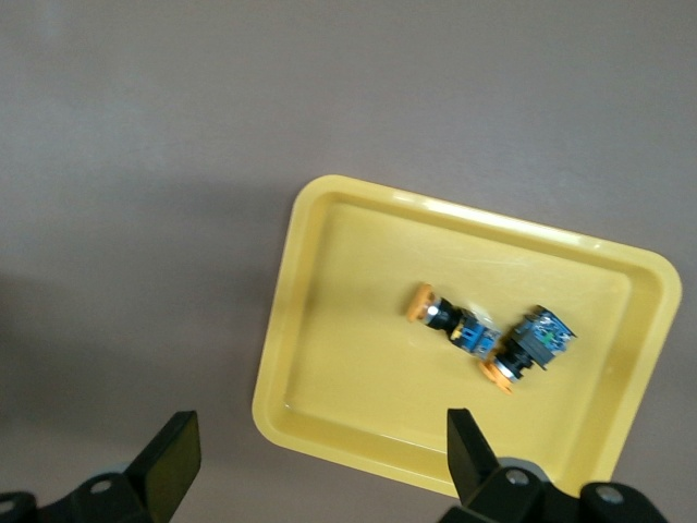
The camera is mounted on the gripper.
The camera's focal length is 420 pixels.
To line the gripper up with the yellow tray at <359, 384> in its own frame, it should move 2.2cm to the right and 8.8cm down.
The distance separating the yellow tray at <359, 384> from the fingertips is 26.0cm.
